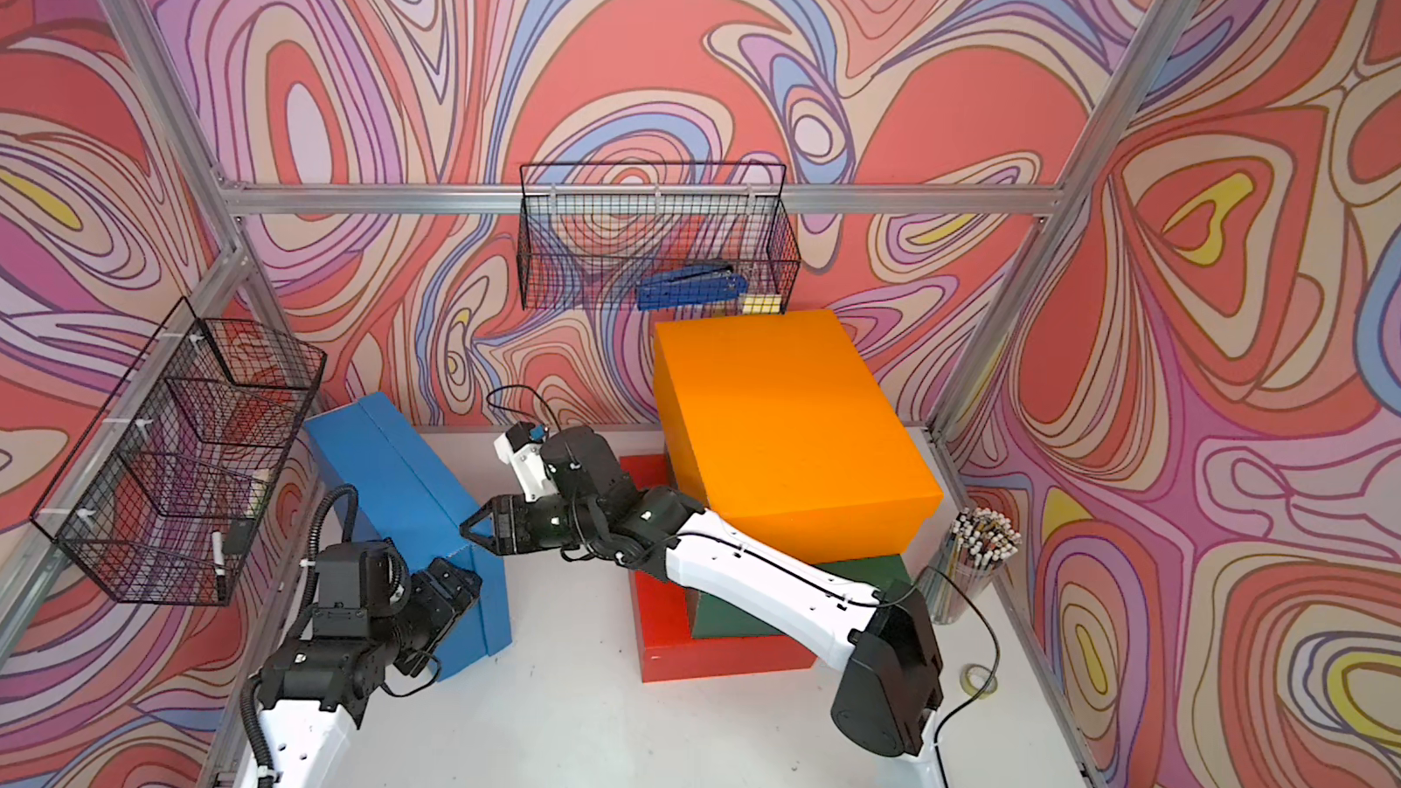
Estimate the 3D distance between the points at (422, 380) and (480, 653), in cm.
54.6
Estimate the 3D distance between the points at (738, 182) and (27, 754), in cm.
107.0
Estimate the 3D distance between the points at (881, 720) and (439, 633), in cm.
43.3
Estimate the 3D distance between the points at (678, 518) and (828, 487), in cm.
18.8
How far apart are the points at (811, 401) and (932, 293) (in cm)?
45.7
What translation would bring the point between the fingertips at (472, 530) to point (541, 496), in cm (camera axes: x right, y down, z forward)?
8.8, -4.1, -5.5
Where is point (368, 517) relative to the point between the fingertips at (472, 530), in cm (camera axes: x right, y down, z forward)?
-12.5, -1.6, 0.0
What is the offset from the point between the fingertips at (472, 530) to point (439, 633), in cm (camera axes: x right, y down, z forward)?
-1.7, 10.4, -8.8
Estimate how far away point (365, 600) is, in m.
0.587
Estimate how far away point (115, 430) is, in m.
0.706
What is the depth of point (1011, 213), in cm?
94.8
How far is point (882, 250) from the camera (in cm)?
100.7
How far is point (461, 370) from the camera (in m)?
1.171
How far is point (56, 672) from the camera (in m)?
0.659
